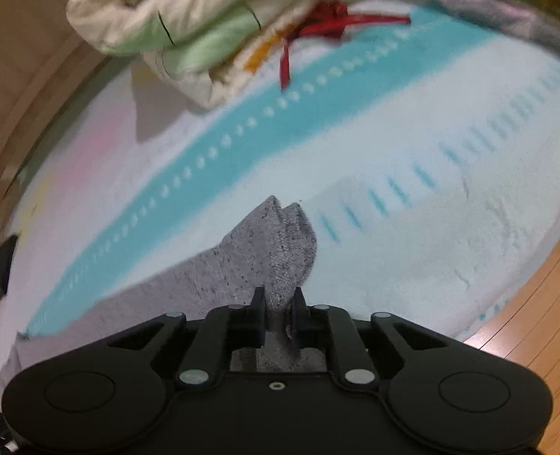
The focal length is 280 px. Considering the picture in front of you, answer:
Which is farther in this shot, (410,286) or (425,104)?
(425,104)

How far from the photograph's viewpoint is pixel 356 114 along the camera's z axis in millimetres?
214

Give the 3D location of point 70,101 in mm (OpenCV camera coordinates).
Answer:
(-949, -579, 914)

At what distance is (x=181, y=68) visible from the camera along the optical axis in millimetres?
264

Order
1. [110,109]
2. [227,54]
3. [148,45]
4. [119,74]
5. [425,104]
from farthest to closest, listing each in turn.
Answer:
[119,74]
[110,109]
[227,54]
[148,45]
[425,104]

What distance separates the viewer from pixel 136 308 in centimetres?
20.9

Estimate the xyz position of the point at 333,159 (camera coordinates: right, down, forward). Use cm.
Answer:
(4.0, -5.1, 20.5)

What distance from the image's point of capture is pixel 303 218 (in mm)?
190

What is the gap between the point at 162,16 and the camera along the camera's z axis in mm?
199

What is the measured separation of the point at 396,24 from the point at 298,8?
0.117m

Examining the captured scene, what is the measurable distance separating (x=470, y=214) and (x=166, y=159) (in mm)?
313

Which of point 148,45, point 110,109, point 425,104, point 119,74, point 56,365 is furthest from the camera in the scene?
point 119,74

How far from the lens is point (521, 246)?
0.128 metres

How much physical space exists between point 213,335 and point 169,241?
19.1 centimetres

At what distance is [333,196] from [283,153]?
2.51 inches

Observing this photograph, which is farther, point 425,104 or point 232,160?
point 232,160

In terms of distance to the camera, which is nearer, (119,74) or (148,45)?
(148,45)

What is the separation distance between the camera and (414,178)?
0.173 m

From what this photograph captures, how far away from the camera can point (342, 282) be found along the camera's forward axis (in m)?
0.166

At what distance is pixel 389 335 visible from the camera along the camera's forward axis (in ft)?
0.239

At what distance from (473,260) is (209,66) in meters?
0.302

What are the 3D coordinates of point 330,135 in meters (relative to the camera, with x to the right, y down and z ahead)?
(0.040, -0.075, 0.217)

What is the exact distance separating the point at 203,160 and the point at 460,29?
1.049 feet
